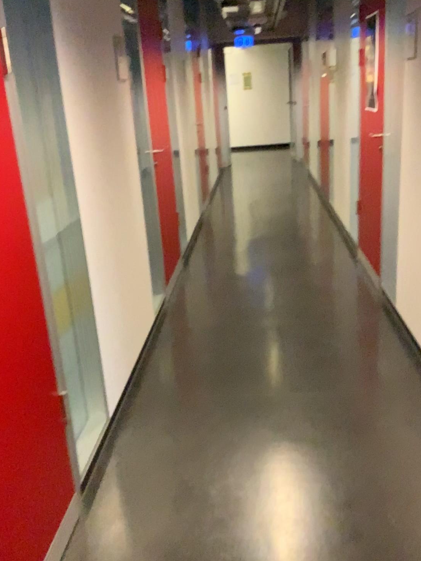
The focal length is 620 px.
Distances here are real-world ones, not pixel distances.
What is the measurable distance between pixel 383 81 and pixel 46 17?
1939 millimetres

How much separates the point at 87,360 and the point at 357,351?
61.0 inches

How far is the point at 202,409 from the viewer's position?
2882mm

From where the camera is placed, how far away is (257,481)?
2312 mm

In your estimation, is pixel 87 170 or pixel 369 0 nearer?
pixel 87 170

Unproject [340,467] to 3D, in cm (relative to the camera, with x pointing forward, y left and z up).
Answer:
(237, -50, -73)

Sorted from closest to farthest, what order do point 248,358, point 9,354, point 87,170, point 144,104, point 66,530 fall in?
point 9,354, point 66,530, point 87,170, point 248,358, point 144,104

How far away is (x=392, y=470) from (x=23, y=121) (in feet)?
6.05

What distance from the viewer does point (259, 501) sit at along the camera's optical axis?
7.21ft

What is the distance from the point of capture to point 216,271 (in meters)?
4.98

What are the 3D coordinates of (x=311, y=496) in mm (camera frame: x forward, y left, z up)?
(2213, -368, -784)

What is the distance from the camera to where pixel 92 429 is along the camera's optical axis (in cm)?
262

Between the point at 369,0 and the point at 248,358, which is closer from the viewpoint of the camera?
the point at 248,358

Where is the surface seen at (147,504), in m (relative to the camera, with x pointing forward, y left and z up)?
(2.24, 0.23, -0.82)

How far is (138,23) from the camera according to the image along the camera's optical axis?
3.86m

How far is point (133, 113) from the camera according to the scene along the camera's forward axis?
3812mm

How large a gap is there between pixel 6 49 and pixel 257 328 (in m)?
2.42

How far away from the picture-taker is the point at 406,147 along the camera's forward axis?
335cm

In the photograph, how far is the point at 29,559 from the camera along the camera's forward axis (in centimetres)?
178

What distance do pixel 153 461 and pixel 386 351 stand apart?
5.03 feet

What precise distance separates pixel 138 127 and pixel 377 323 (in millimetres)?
1921

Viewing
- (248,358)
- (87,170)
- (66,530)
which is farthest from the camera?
(248,358)

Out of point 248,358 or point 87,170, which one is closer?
point 87,170
